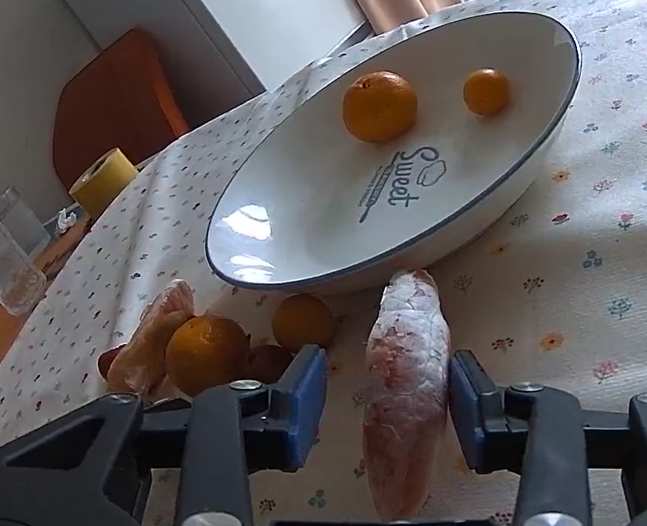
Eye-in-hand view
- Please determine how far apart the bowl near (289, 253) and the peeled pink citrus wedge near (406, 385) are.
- 6.9 inches
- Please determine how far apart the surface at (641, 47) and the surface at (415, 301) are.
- 8.4 inches
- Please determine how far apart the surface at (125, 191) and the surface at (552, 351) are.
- 20.5 inches
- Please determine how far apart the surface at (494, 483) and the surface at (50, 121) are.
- 56.6 inches
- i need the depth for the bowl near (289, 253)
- 11.4 inches
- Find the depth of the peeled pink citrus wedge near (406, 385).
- 4.7 inches
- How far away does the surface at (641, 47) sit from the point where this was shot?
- 9.9 inches
